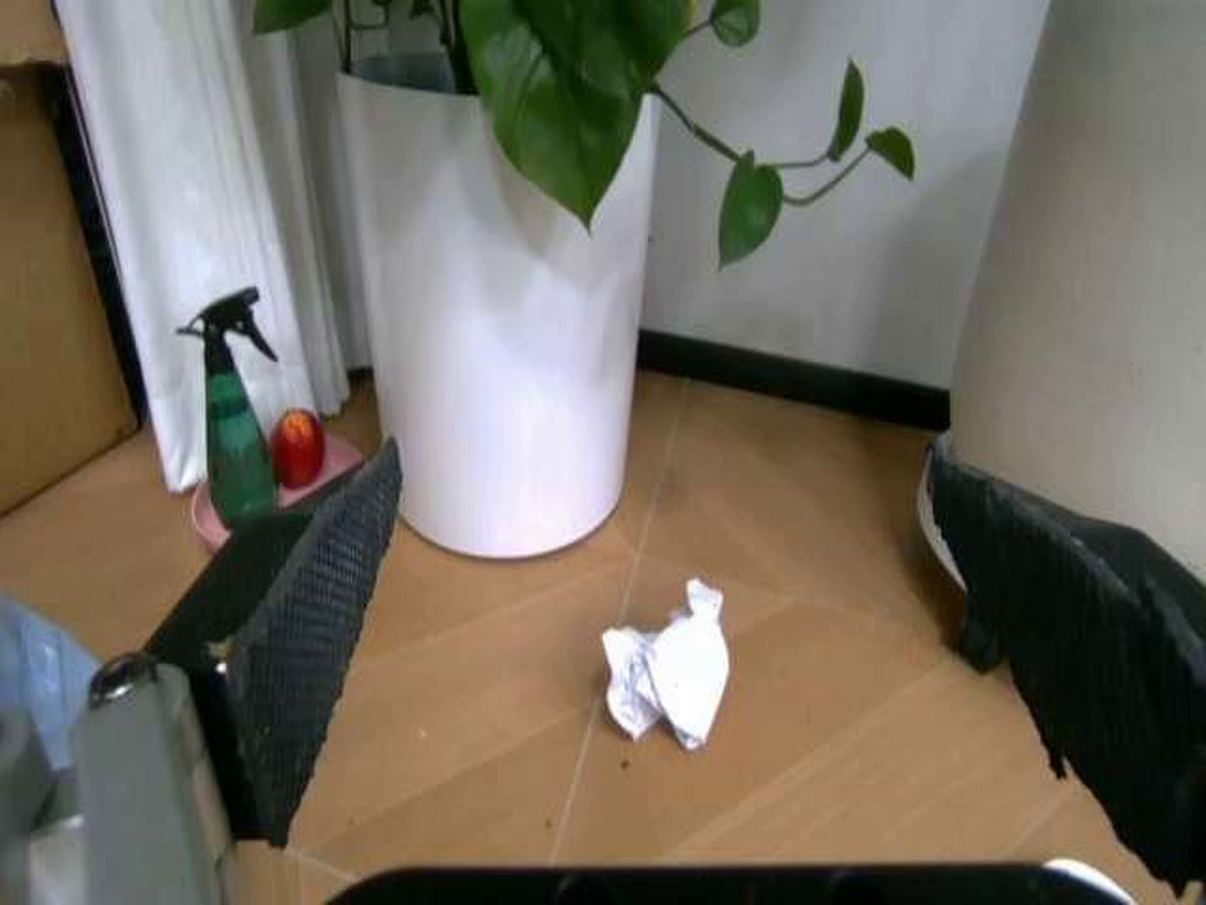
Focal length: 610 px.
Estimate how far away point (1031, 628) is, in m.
0.09
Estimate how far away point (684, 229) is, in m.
1.08
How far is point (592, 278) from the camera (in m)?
0.66
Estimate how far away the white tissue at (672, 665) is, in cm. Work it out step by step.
True size ≈ 11.9 cm
Opposite edges: (611, 670), (727, 662)
Size in the image = √((727 − 611)² + (670 − 662)²) = 116 px
Distance from the camera = focal length × true size / size in the image = 610 × 11.9 / 116 = 62.6 cm
